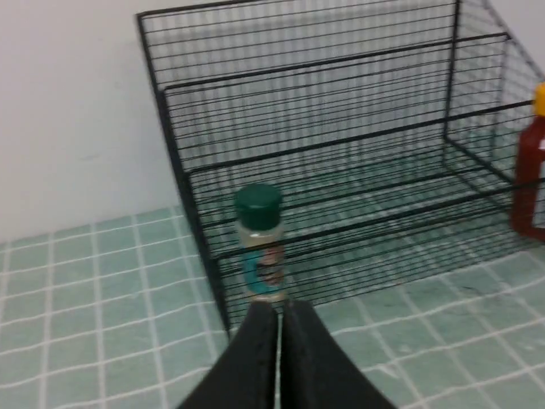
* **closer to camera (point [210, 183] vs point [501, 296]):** point [501, 296]
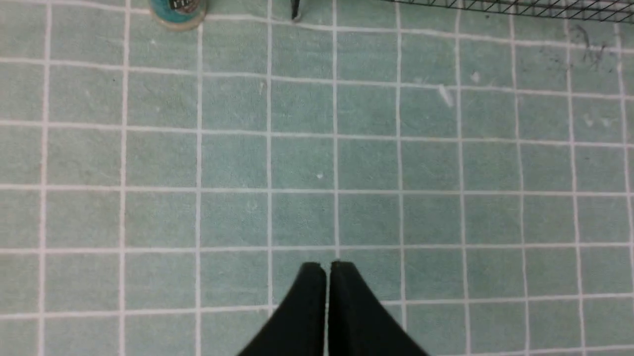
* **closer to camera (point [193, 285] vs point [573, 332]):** point [193, 285]
